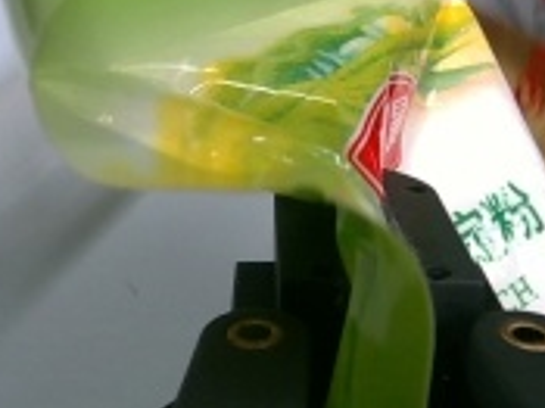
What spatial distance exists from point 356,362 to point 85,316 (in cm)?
12.5

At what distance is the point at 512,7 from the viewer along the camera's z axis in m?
0.28

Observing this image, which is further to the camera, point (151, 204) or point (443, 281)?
point (151, 204)

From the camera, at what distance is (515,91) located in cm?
21.8

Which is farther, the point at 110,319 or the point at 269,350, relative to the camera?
the point at 110,319

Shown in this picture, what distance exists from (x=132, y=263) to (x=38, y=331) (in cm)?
3.1

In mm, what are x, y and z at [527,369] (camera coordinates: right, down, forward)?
(25, 16, 67)

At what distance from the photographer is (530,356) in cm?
6.9

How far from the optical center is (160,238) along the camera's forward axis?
0.20 meters

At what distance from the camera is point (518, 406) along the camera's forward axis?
6.2 centimetres

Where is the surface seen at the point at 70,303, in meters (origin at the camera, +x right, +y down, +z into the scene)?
(-0.054, 0.027, 0.183)

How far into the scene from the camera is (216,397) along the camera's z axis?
0.209ft

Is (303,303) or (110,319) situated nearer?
(303,303)

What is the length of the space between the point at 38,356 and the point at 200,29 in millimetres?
96

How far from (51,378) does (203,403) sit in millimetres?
121

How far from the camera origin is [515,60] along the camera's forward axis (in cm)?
22.7

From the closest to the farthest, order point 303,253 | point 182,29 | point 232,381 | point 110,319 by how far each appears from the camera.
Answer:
point 232,381
point 303,253
point 182,29
point 110,319

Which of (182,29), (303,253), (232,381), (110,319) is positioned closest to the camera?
(232,381)

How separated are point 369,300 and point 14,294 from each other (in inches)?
5.25

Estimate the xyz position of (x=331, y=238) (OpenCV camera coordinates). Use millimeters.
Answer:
(8, 4, 89)

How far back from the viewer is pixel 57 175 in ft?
0.67

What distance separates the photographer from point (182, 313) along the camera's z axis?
18.8 centimetres

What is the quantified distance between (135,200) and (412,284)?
146 mm
